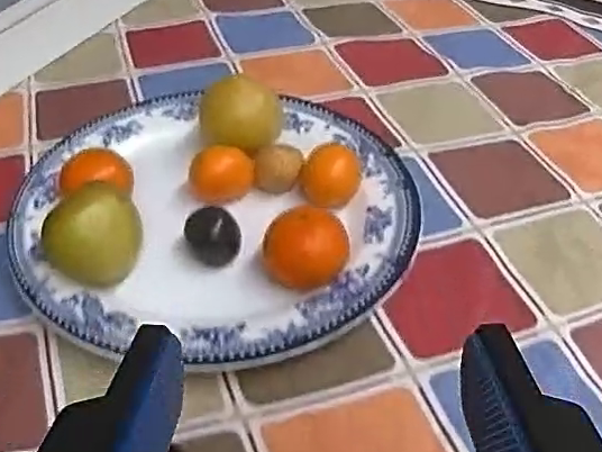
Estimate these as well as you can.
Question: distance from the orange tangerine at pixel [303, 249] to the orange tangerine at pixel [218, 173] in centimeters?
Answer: 7.4

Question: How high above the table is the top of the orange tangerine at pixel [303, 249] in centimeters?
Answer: 3.3

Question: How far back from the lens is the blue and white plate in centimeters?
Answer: 30.4

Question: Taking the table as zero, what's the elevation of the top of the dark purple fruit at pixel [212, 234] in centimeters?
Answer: 2.5

